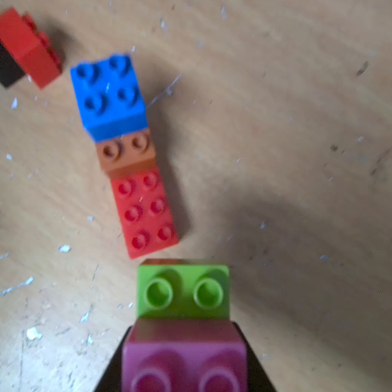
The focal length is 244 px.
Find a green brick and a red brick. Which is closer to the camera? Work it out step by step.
Green brick: at (182, 292), depth ≈ 8.1 cm
Red brick: at (146, 213), depth ≈ 15.4 cm
Depths: 8.1 < 15.4
Answer: green brick
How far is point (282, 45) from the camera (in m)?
0.202
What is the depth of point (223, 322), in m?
0.078
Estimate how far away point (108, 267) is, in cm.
16.7
